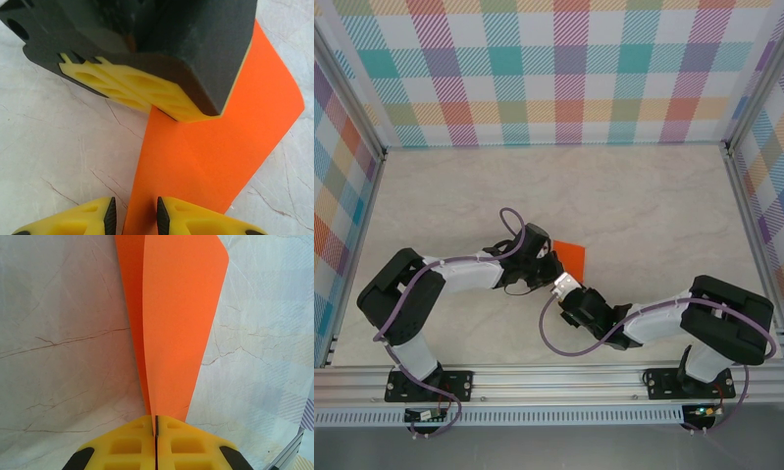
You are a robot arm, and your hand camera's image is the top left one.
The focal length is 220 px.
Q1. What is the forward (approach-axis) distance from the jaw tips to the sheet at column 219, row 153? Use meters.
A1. 0.040 m forward.

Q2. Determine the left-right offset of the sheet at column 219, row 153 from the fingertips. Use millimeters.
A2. 49 mm to the right.

